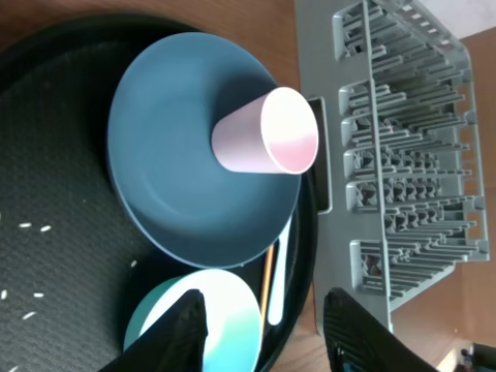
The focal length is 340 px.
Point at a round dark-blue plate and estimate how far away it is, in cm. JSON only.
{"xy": [212, 212], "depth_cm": 33.2}
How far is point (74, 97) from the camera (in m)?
0.252
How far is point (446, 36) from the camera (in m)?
0.639
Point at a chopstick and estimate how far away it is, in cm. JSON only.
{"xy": [267, 284], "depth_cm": 37.2}
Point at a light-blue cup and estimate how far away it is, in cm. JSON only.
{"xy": [233, 346], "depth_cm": 30.9}
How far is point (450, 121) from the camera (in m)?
0.732
